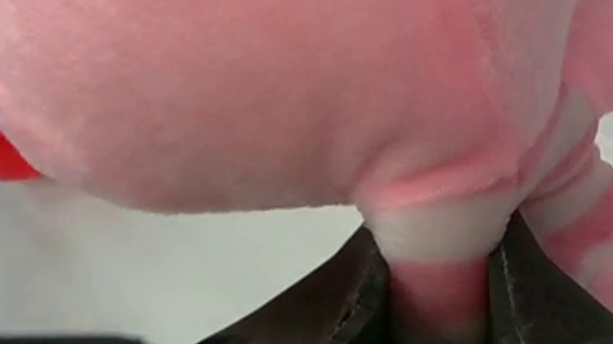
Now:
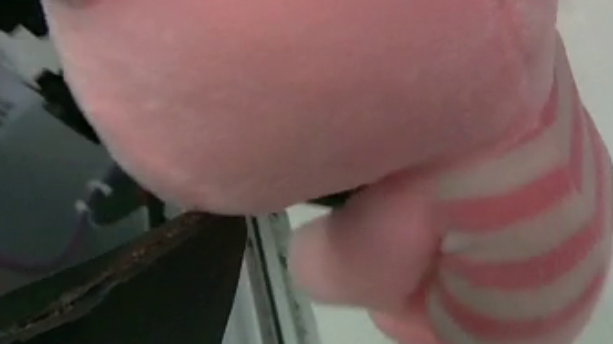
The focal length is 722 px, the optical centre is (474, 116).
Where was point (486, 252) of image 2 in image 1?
moved
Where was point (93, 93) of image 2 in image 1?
moved
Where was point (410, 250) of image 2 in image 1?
moved
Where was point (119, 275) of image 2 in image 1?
on the gripper
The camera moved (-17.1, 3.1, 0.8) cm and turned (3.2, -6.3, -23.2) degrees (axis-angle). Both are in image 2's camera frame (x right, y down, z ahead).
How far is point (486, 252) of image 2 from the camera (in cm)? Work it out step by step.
In image 1: it moved, so can't triangulate
Estimated depth ≈ 16.8 cm
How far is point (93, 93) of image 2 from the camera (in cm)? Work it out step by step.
In image 1: it moved, so can't triangulate
Estimated depth ≈ 12.4 cm
